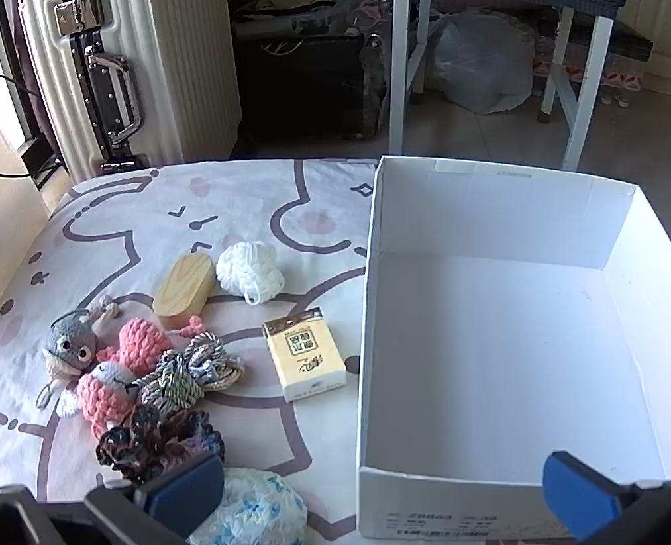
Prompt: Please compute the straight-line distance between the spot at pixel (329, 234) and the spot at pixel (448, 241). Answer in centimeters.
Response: roughly 14.8 centimeters

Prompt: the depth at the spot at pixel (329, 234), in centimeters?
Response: roughly 57.8 centimeters

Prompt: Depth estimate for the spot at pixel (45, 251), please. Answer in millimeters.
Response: roughly 588 millimeters

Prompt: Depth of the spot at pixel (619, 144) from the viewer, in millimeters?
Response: roughly 1170 millimeters

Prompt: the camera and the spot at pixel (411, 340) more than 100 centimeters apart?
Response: no

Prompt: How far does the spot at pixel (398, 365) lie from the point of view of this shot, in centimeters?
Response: roughly 42.1 centimeters

